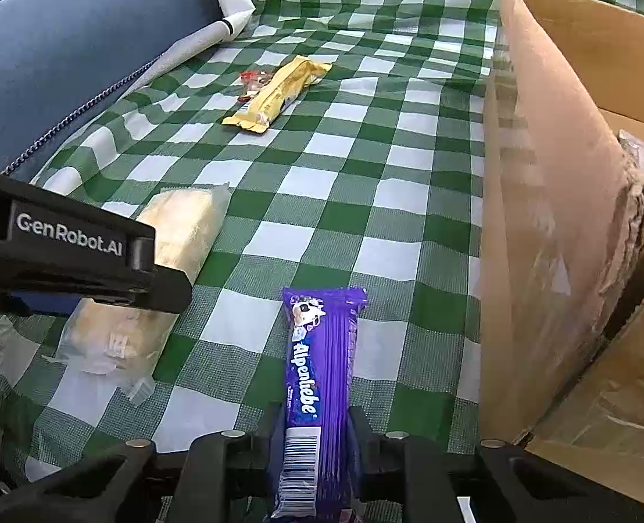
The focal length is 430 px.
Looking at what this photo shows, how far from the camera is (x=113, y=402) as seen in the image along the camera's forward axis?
0.18 metres

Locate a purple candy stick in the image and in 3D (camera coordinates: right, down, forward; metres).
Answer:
(321, 383), at (0.000, 0.040, 0.138)

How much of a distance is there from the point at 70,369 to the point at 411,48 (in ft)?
1.65

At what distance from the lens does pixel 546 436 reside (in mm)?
103

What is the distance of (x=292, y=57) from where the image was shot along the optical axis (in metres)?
0.47

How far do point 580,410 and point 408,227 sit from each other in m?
0.17

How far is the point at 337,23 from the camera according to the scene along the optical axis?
1.793 ft

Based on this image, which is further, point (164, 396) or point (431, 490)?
point (164, 396)

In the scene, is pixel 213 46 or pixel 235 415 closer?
pixel 235 415

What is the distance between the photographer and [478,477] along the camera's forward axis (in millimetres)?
78

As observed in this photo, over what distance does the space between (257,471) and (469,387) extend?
0.12 meters

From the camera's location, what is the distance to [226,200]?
277 mm

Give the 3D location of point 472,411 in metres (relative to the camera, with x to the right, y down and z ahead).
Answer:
(0.066, 0.063, 0.172)

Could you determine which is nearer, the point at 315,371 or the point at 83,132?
the point at 315,371

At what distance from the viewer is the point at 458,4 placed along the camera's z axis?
48.7 cm

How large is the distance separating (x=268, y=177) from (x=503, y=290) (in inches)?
7.27

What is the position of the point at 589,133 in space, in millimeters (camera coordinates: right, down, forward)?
(60, -31, 83)

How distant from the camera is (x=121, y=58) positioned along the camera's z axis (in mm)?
388
